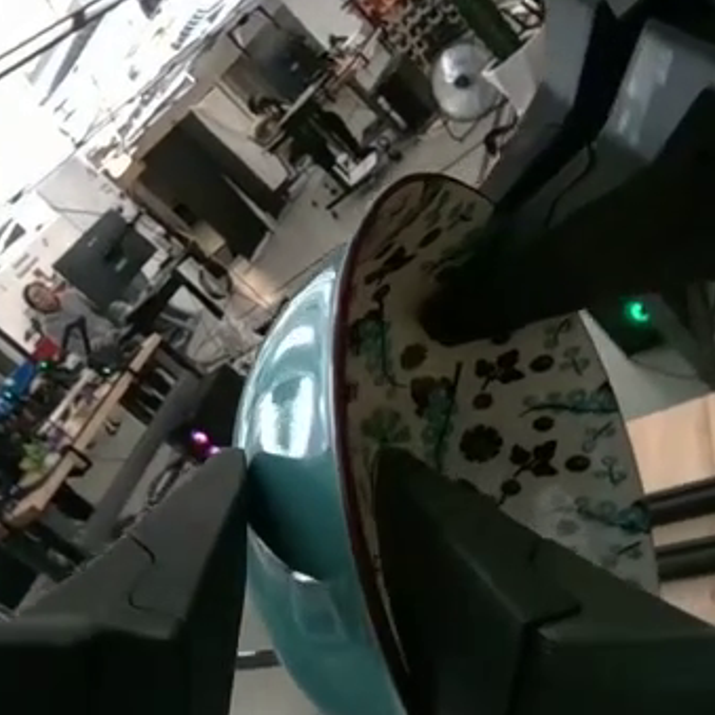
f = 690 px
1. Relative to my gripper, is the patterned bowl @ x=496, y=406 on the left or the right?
Right
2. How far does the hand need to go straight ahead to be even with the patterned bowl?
Approximately 5.6 cm
